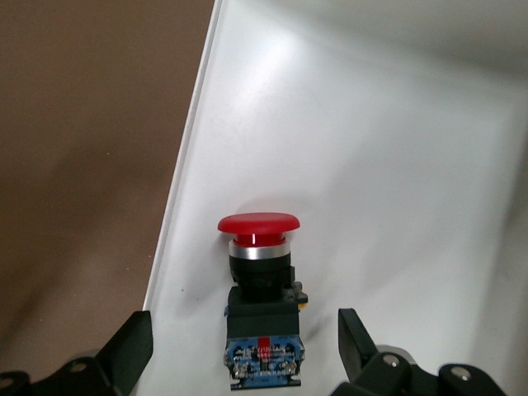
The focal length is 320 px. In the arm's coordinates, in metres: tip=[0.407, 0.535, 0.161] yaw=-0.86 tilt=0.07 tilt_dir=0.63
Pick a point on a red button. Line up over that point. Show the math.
Red button: pixel (262, 228)
Going straight down, the gripper lands at: (244, 315)
Offset right in the picture ≈ 0.009 m
Offset up in the picture ≈ 0.046 m
Picture right, in the arm's axes = (cos(yaw), sin(yaw)) = (cos(-0.86), sin(-0.86)) = (0.652, -0.758)
Picture up, in the arm's axes = (-sin(yaw), cos(yaw)) = (0.758, 0.652)
Move = offset right × picture right + offset up × picture up = 0.009 × (0.652, -0.758) + 0.046 × (0.758, 0.652) = (0.041, 0.023) m
Goal = tip + move = (0.407, 0.535) + (0.041, 0.023) = (0.448, 0.558) m
Distance to move = √(0.041² + 0.023²) = 0.047 m
Lined up to begin with (within 0.02 m)? 0.047 ≥ 0.02, so no
